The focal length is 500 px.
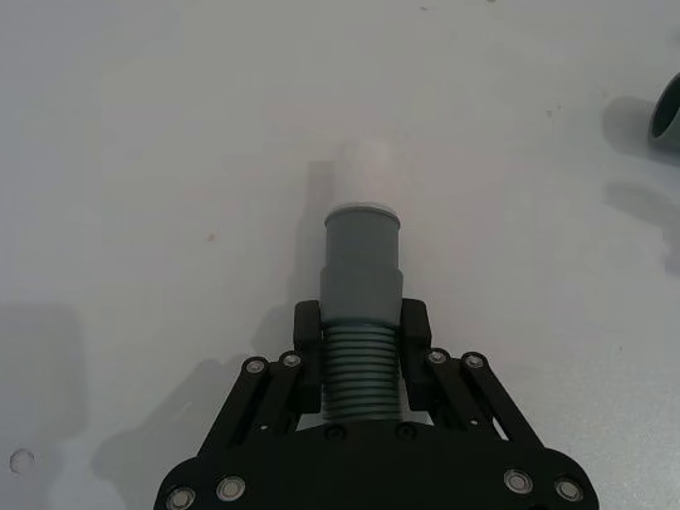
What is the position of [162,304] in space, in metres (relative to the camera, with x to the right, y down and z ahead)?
(-0.063, 0.018, 0.176)

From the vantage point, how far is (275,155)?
19.7cm

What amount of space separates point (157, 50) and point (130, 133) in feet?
0.134

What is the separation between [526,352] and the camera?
0.549ft

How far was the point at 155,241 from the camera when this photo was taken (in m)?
0.183

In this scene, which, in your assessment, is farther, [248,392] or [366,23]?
[366,23]

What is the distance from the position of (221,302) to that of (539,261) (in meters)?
0.116

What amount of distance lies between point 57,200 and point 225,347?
8.6 centimetres

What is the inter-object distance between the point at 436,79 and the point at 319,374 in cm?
12.7

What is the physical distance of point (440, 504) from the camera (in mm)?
96

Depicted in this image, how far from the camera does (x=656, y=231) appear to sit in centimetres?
18.7

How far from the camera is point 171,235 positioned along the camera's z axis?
18.4 centimetres

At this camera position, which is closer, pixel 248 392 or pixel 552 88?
pixel 248 392

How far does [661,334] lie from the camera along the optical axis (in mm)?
173

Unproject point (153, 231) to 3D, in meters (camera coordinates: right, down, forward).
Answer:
(-0.069, -0.009, 0.184)

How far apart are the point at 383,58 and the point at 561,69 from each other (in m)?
0.075

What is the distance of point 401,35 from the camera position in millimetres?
206

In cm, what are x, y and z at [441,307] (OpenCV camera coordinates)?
(3.5, 1.8, 17.0)

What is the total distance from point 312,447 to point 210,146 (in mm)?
131

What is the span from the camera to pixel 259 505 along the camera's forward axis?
96 mm
